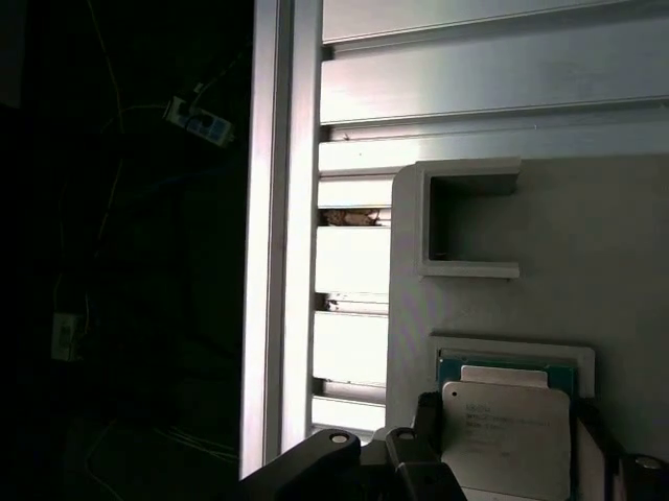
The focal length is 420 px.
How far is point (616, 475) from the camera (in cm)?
12.4
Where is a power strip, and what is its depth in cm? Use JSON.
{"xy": [216, 133], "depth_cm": 106.3}
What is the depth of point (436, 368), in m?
0.16
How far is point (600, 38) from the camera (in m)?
0.14
